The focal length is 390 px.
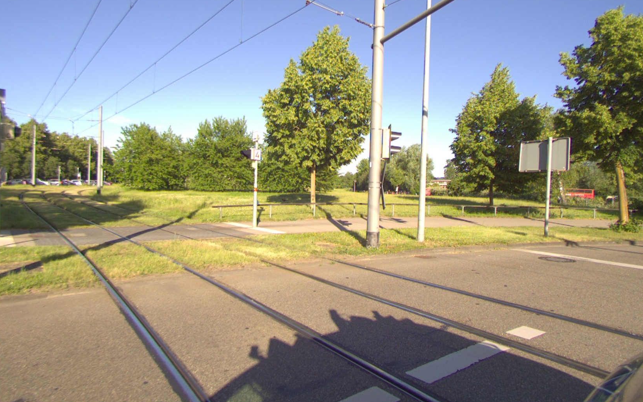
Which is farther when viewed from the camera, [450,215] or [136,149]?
[136,149]

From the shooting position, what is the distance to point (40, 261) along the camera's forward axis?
6861 mm

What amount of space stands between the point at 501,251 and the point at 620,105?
10.6 m

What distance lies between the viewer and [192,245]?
956cm

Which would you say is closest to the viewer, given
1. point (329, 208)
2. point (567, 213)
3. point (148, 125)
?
point (329, 208)

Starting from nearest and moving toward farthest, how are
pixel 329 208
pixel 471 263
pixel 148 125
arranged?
pixel 471 263
pixel 329 208
pixel 148 125

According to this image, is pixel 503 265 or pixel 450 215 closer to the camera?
pixel 503 265

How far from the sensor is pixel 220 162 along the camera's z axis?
46375mm

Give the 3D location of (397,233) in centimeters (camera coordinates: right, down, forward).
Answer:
(243, 100, 1264)

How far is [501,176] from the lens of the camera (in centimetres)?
2450

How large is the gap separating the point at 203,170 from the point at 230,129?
21.2 ft

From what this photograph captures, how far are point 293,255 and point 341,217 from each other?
403 inches

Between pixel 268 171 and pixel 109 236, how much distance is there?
121 feet

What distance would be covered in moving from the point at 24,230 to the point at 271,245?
7.71 metres

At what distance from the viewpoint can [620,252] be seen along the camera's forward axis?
11.0m

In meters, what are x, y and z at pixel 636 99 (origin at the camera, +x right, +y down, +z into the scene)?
(12.87, -4.02, 16.71)

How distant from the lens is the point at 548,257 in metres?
9.84

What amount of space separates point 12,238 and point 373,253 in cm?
910

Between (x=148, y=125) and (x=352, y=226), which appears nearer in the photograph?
(x=352, y=226)

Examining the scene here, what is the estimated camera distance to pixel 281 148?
21446 mm

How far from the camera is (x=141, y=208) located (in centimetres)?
2117

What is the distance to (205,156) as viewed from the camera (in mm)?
49724

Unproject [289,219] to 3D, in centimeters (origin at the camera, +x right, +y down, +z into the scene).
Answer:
(-146, 80, 1743)
